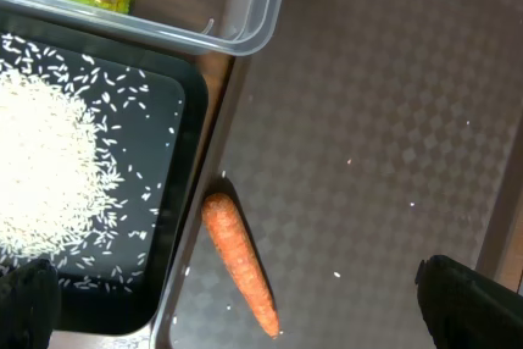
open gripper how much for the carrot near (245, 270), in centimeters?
2.2 cm
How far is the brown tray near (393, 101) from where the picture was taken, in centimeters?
34.1 cm
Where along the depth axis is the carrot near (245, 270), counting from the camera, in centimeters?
30.0 cm
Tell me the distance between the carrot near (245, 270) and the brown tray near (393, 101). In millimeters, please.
188 mm
